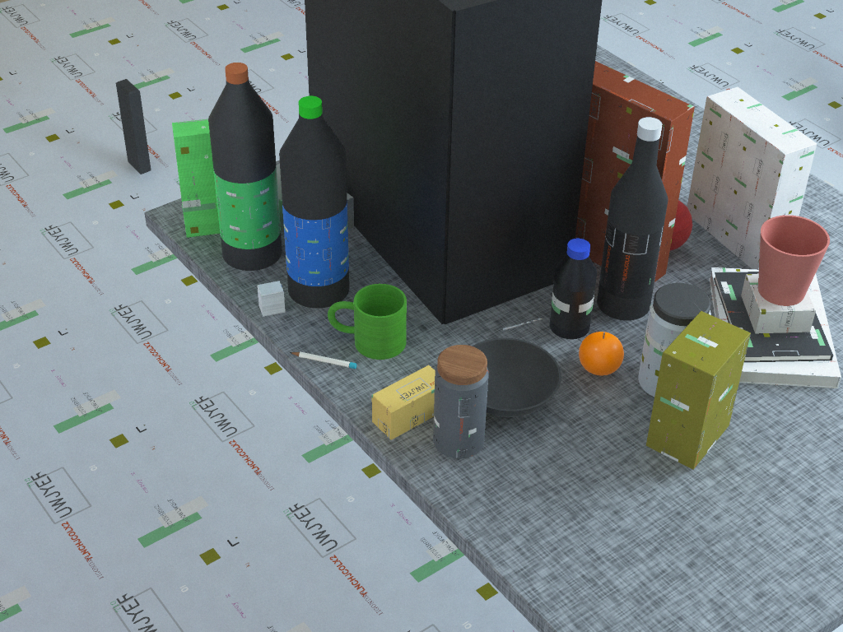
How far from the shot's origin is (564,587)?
152.3 centimetres

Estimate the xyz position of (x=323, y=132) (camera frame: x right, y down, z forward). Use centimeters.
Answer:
(-12.6, -23.8, 173.1)

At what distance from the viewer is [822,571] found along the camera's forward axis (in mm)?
1547

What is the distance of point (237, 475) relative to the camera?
271.3 centimetres

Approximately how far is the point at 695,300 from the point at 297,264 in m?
0.543

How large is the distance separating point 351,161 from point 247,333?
1150 mm

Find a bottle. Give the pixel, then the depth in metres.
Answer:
(314, 210), 1.775 metres

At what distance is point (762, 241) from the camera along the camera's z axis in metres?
1.753

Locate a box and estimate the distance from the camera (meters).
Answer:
[747,171], 1.907 meters

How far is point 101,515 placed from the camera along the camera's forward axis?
2.628 metres

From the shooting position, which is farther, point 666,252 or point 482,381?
point 666,252

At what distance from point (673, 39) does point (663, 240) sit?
2.352 m

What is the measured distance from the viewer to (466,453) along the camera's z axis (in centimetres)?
166.1

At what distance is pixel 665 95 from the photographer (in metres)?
1.789

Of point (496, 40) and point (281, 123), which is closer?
point (496, 40)

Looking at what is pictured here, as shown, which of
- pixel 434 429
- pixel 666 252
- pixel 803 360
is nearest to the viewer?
pixel 434 429

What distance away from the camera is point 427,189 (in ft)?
5.786

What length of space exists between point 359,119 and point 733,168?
0.544m

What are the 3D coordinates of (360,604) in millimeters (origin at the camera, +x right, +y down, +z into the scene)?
(-112, 534, 2475)
